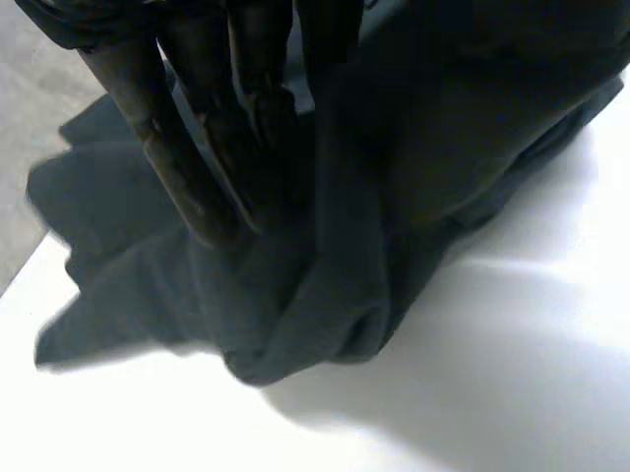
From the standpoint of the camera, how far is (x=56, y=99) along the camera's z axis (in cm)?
56.8

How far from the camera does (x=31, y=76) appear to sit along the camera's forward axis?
1.790ft

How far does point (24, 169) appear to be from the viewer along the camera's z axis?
0.545 meters

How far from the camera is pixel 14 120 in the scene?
535 millimetres
